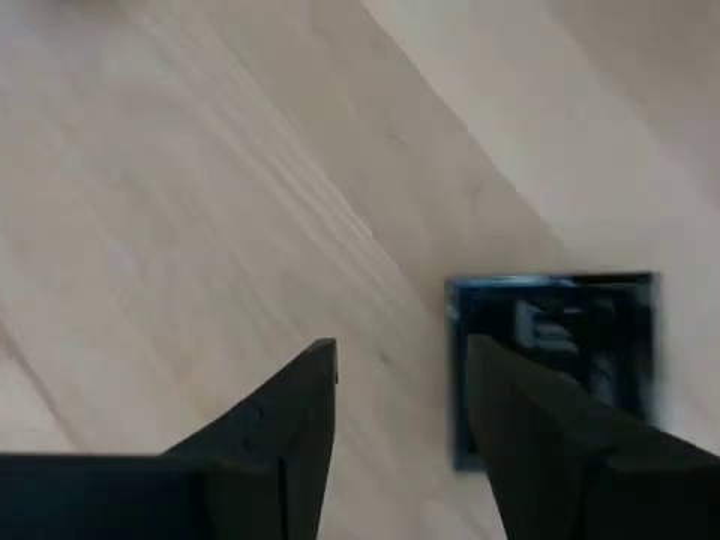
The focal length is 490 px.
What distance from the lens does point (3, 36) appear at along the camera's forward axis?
200mm

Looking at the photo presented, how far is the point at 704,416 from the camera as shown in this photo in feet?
0.522

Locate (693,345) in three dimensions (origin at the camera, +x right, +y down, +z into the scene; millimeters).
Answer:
(109, 25, 160)

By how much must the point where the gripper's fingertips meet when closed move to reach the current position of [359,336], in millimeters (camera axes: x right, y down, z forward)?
(-8, 5, 67)

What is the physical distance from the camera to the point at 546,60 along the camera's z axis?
0.554 ft

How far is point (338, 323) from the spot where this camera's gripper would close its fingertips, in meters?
0.070

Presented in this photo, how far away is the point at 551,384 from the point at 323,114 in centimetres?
13.4

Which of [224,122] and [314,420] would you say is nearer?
[314,420]

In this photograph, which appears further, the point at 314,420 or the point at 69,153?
the point at 69,153

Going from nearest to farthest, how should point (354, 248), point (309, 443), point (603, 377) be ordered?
1. point (309, 443)
2. point (603, 377)
3. point (354, 248)

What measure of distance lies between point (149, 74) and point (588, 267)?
7.10 inches

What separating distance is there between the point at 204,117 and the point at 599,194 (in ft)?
0.480

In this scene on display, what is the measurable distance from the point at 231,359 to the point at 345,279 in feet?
0.174

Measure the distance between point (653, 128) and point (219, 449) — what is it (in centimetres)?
17.0

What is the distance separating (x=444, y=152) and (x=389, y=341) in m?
0.070

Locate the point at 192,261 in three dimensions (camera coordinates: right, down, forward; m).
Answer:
(-0.065, -0.003, 0.186)

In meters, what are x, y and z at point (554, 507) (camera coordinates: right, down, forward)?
(0.027, 0.033, 0.068)

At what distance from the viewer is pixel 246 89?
0.605ft

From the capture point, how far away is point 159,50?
0.623ft

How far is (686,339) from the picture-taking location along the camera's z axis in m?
0.160

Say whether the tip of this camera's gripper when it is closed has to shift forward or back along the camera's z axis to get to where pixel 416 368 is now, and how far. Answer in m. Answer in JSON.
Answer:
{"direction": "forward", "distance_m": 0.063}

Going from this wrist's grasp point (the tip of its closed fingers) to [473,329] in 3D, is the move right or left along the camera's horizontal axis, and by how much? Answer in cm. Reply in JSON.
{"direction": "right", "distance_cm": 2.8}

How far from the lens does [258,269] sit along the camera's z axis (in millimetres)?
182

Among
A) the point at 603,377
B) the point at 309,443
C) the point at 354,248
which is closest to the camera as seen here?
the point at 309,443

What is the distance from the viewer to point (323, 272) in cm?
17.8

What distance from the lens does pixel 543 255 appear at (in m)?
0.167
